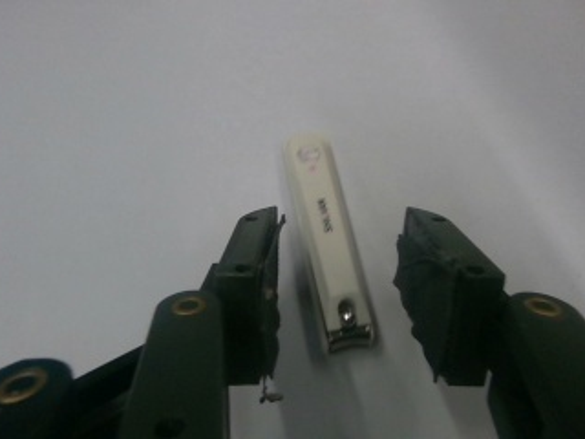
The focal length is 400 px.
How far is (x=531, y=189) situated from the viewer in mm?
131

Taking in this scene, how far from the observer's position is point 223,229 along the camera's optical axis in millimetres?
126

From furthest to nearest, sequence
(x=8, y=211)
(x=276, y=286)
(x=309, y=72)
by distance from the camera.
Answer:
(x=309, y=72) → (x=8, y=211) → (x=276, y=286)

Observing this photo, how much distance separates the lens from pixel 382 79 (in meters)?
0.16

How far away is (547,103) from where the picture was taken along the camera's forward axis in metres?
0.15

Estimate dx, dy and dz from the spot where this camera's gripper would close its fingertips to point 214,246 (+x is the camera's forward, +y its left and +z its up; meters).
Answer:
(0.011, 0.035, -0.002)

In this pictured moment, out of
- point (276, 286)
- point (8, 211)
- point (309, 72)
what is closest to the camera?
point (276, 286)

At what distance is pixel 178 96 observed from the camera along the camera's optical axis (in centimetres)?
15.5

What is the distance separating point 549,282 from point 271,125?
0.10 metres

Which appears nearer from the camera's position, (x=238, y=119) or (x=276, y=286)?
(x=276, y=286)

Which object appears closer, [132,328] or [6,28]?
[132,328]

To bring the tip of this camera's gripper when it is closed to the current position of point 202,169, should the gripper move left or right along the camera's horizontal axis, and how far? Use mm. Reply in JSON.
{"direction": "left", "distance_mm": 42}

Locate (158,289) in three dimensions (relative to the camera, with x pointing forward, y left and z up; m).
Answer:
(0.117, 0.039, -0.021)

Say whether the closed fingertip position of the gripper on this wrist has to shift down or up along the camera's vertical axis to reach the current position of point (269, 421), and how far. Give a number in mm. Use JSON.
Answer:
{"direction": "down", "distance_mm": 44}

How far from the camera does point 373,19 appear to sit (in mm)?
175

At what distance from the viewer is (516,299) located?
0.07 meters

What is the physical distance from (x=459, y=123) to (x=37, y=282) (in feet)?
0.49

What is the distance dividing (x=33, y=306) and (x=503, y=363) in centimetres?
12.1

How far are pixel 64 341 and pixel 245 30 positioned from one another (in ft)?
0.46

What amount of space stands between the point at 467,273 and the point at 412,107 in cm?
9.7

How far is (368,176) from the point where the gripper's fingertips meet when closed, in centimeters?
3.4

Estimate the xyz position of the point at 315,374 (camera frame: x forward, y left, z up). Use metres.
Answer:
(0.105, -0.006, -0.041)

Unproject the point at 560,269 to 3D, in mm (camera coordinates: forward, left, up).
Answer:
(117, -81, -15)

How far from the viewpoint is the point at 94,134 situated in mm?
146

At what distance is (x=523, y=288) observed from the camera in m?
0.12
